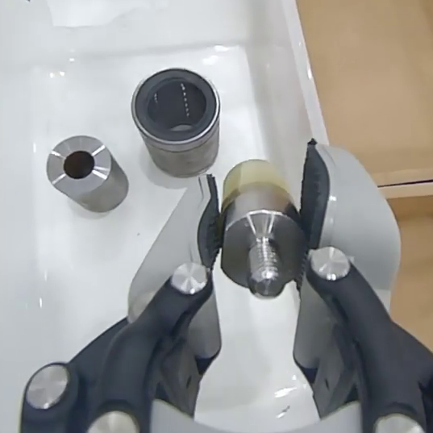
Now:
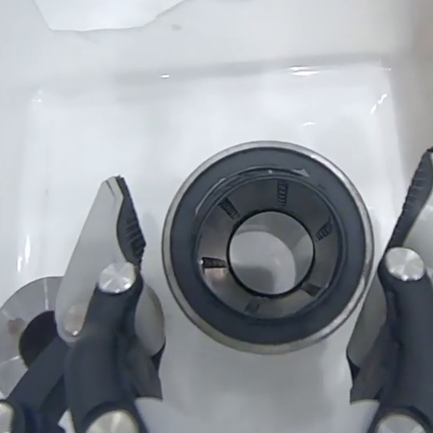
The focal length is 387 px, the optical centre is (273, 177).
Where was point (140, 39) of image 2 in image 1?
[103, 31]
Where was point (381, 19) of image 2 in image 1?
[233, 20]
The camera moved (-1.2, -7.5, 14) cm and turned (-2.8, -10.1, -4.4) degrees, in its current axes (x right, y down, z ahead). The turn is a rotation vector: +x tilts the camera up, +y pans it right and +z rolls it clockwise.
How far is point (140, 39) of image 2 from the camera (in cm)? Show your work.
Match in image 1: (103, 31)
Lens distortion: small
Without the rotation = (103, 31) rotated by (2.8, 10.1, 4.4) degrees = (188, 8)
Disparity in x = 188 - 140 = 48 px
Pixels from centre = 188 - 273 = -85 px
Depth = (focal length * move right - pixels from centre * move ahead) / disparity = (387 * (-1.2) - (-85) * 14) / 48 = (-464.4 - (-1190)) / 48 = 725.6 / 48 = 15.1 cm
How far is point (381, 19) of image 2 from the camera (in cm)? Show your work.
Match in image 1: (233, 20)
Lens distortion: small
Without the rotation = (233, 20) rotated by (2.8, 10.1, 4.4) degrees = (314, -3)
Disparity in x = 314 - 381 = -67 px
Pixels from centre = 314 - 273 = 41 px
Depth = (focal length * move right - pixels from centre * move ahead) / disparity = (387 * (-1.2) - 41 * 14) / (-67) = (-464.4 - 574) / (-67) = -1038.4 / (-67) = 15.5 cm
